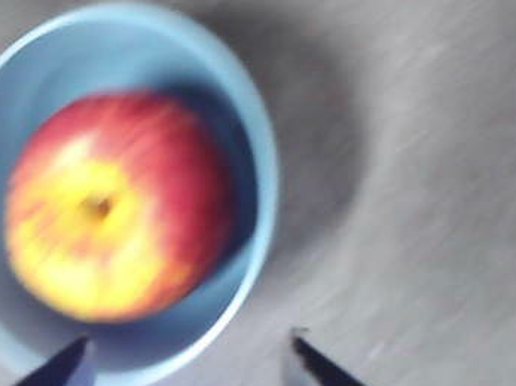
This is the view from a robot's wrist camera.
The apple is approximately 7.1 cm in width.
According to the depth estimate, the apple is 19.9 cm from the camera.
